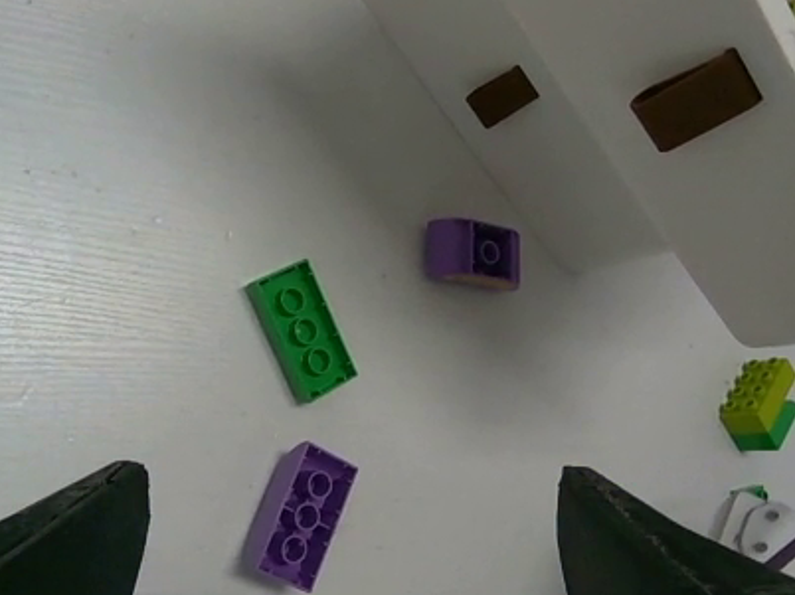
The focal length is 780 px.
If the photo were read like a map with north at the top, which of the purple brick at (301, 507) or the yellow-green brick at (762, 386) would be further north?
[A] the yellow-green brick
[B] the purple brick
[A]
The arm must reach the green brick at (287, 299), starting from the yellow-green brick at (762, 386); which direction across the image is that, right or left?
[A] left
[B] right
[A]
To move the view from the purple brick at (301, 507) over to the yellow-green brick at (762, 386), should the camera pan left or right?
[A] left
[B] right
[B]
Suppose the image is rotated 180 degrees. Which of the purple brick at (301, 507) or the yellow-green brick at (762, 386) would end up nearer the bottom edge?
[A] the purple brick
[B] the yellow-green brick
[B]
If the purple brick at (301, 507) and the yellow-green brick at (762, 386) swapped places, would the purple brick at (301, 507) look smaller to the camera afterward?
[A] yes
[B] no
[A]
